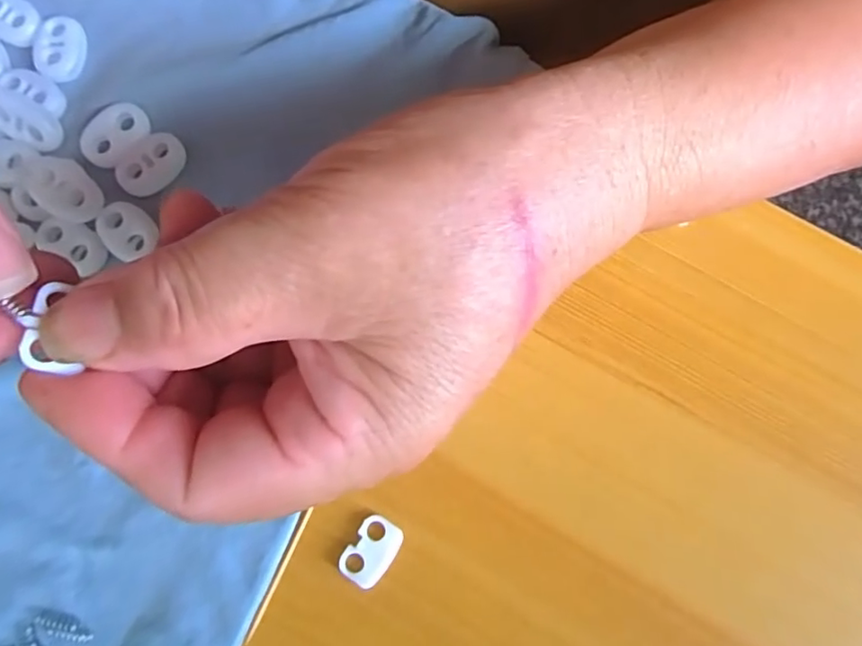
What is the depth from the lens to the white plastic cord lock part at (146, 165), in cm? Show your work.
Edge pixels: (121, 187), (179, 141)
Physical size across the view ≈ 2.3 cm
Size in the image = √((179 - 121)² + (187 - 141)²) = 74 px
Focal length ≈ 590 px
Depth = focal length · physical size / size in the image = 590 · 2.3 / 74 = 18.3 cm
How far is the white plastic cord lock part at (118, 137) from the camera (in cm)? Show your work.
Edge pixels: (86, 158), (140, 107)
Physical size across the view ≈ 2.3 cm
Size in the image = √((140 - 86)² + (158 - 107)²) = 74 px
Depth = focal length · physical size / size in the image = 590 · 2.3 / 74 = 18.3 cm
